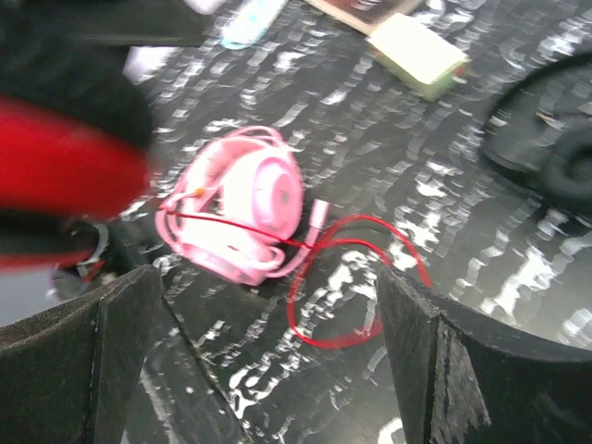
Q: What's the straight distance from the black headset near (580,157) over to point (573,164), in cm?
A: 0.7 cm
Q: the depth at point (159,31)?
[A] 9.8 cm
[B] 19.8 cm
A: [B] 19.8 cm
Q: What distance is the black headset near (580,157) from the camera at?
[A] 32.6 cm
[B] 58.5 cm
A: [A] 32.6 cm
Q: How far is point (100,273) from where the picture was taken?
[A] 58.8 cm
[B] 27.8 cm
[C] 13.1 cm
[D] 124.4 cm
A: [A] 58.8 cm
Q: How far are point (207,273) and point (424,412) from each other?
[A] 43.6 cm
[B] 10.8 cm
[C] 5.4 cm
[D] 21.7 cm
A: [A] 43.6 cm
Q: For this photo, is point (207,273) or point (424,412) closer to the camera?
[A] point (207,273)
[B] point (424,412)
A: [B] point (424,412)
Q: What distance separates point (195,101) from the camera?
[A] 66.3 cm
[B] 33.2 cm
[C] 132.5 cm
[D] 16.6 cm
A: [A] 66.3 cm
